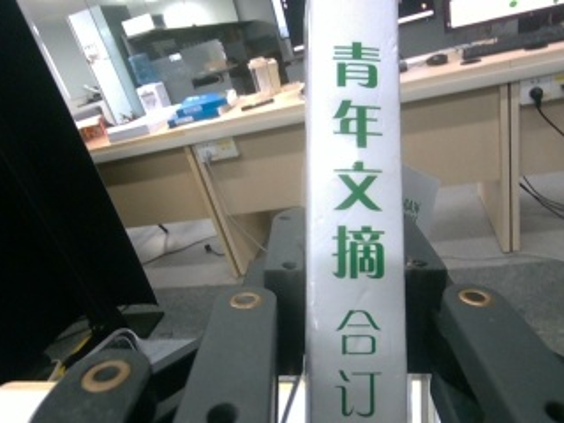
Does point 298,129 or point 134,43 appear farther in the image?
point 134,43

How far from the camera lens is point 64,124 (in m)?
1.272

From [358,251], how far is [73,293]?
5.479 feet

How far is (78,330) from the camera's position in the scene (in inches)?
63.81

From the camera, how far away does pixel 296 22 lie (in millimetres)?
1580

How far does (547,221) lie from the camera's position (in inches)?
60.76

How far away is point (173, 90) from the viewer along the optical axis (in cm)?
465.6

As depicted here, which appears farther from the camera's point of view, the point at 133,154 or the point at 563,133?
the point at 133,154

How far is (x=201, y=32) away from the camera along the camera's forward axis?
442.2cm

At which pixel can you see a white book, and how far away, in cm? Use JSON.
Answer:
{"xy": [355, 219], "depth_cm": 7.3}

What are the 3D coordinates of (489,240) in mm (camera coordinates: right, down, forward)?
(865, 121, 1545)

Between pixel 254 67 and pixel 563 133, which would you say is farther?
pixel 254 67

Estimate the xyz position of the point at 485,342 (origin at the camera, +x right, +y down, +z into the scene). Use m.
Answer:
(0.032, 0.021, 0.058)

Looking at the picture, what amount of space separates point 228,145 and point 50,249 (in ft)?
2.424

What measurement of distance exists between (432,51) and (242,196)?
102.1cm

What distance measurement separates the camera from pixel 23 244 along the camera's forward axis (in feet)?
4.604

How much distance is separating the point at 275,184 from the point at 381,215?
146.9 centimetres

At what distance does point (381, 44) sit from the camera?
75 mm
